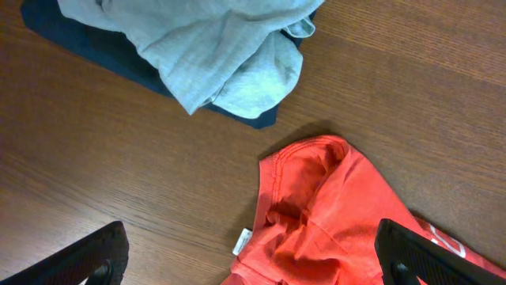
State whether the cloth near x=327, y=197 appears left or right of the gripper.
right
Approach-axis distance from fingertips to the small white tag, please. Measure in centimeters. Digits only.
14.4
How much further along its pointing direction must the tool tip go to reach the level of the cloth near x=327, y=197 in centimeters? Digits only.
13.7
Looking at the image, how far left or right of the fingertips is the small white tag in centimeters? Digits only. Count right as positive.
-0.7
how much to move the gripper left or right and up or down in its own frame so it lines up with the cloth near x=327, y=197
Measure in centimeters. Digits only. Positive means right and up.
7.5, -9.1
